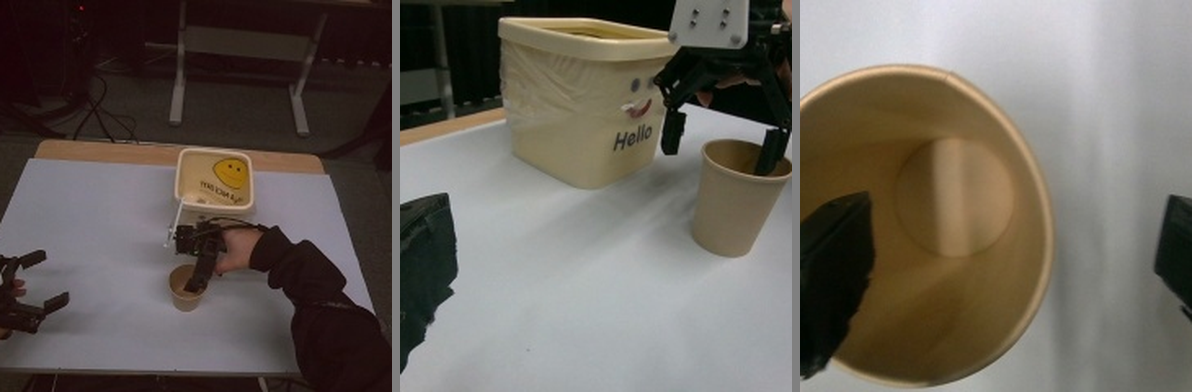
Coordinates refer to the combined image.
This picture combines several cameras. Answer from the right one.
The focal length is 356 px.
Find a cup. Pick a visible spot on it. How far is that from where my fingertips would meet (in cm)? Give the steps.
Where the fingertips would meet: pixel (1006, 216), depth ~ 11.2 cm
Cup: pixel (903, 221), depth ~ 16.1 cm
Ahead = object depth - fingertip depth = 16.1 - 11.2 = 4.9 cm
Right of the fingertips ~ -4.3 cm
Down from the fingertips ~ 0.5 cm
Straight-line distance = sqrt(ahead**2 + right**2 + down**2) = sqrt(4.9**2 + (-4.3)**2 + 0.5**2) = 6.5 cm
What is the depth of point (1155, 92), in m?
0.147
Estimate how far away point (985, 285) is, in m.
0.122
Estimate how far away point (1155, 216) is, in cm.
15.3
